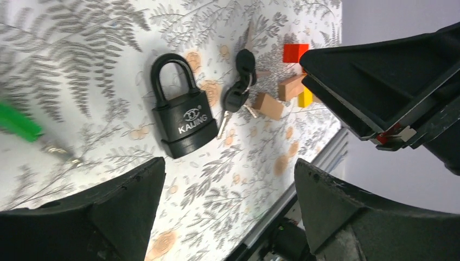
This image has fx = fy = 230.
- distance left right from fingers to the padlock seen at x=182, y=116?
- 0.041 metres left
- How far must the end effector move forward until its tips are level with the padlock seen at x=182, y=116?
- ~0.062 metres
